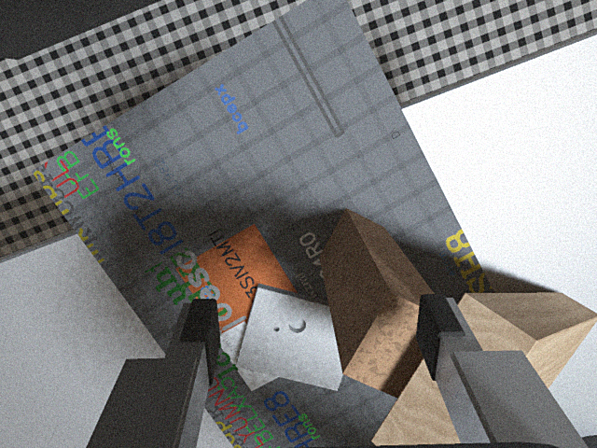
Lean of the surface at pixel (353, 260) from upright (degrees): 0
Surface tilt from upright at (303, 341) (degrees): 90
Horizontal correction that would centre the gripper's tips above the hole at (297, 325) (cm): 10.2
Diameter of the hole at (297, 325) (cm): 1.4
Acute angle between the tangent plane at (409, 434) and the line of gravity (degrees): 46
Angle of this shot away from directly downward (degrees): 15
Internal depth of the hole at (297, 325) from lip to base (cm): 0.8
